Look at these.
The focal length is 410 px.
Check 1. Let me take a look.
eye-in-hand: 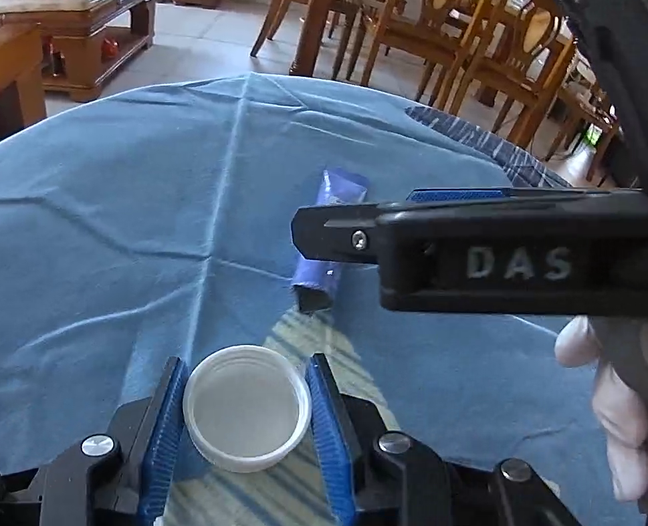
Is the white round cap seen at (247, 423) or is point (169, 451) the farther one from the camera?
The white round cap seen at (247, 423)

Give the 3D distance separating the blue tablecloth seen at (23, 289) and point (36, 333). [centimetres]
1.9 centimeters

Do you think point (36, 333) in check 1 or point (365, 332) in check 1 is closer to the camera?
Point (36, 333) in check 1

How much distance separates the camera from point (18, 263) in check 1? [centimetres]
12.2 centimeters

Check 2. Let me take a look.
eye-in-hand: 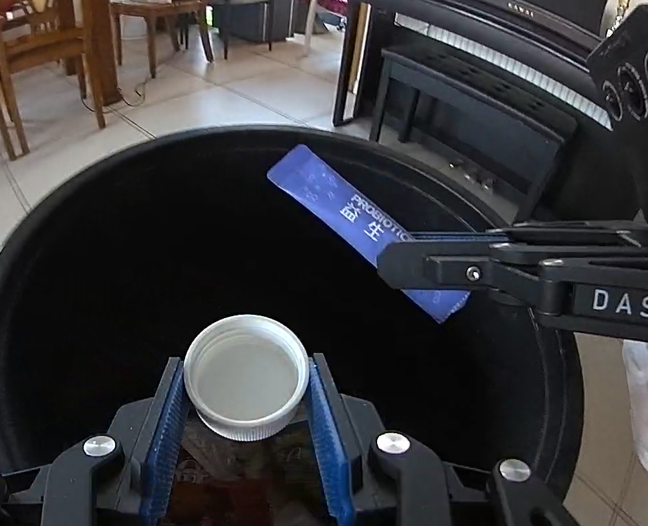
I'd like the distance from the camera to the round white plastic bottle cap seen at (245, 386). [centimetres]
11.6 centimeters

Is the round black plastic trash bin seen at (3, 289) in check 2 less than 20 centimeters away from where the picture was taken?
Yep

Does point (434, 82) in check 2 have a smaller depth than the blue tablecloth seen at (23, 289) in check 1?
Nope

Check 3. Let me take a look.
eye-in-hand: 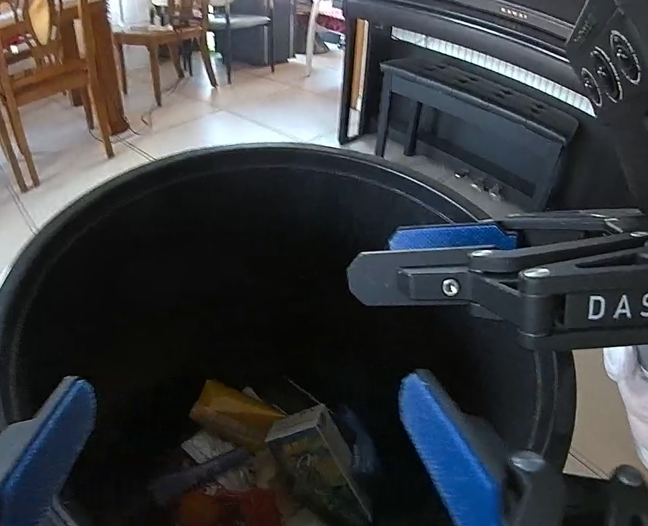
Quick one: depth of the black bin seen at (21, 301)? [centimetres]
15.8 centimeters

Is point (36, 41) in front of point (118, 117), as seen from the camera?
Yep

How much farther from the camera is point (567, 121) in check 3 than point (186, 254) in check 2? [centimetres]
105.0 centimeters

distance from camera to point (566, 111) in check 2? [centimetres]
134.8 centimeters

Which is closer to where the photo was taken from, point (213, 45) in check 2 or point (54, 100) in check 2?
Point (54, 100) in check 2

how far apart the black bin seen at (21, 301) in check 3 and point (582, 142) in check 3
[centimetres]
173.0 centimeters

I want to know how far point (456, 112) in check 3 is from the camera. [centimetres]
150.2 centimeters

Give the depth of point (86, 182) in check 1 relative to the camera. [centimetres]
15.6 centimeters

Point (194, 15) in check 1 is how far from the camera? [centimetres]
240.4 centimeters

